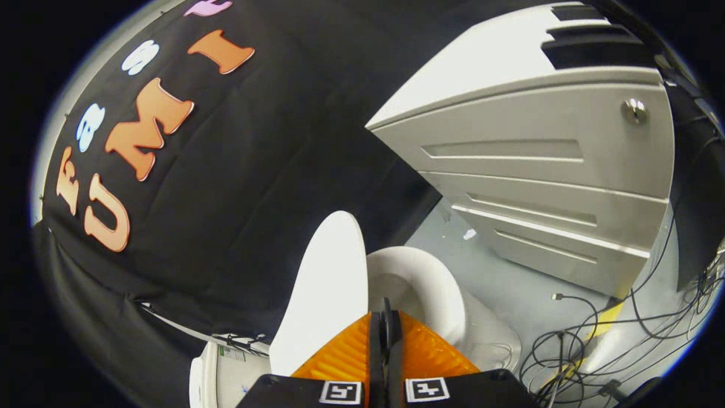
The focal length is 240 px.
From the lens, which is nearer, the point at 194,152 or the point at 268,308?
the point at 194,152

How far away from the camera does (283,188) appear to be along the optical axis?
1094 mm

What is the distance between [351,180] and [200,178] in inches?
30.02

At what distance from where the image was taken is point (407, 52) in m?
1.048

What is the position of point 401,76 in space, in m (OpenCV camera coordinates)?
(0.194, -0.808, 1.123)

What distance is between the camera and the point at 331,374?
0.075m

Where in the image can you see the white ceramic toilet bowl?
(423, 290)

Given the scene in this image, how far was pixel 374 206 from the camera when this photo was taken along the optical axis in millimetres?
1362

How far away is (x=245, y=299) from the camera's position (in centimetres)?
120.9

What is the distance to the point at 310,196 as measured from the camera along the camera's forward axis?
3.840 feet

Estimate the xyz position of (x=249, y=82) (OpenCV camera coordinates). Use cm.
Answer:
(-51.9, -62.3, 85.0)

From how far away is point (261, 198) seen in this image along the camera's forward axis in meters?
1.059

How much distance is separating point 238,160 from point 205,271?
69.5 centimetres

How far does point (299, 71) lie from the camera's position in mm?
928

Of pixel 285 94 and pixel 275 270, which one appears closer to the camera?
pixel 285 94

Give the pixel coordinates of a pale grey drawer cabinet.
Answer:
(541, 171)

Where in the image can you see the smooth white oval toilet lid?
(322, 290)

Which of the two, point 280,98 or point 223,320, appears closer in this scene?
point 280,98

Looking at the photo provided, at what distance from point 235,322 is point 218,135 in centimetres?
132.5

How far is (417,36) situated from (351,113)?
0.684 metres
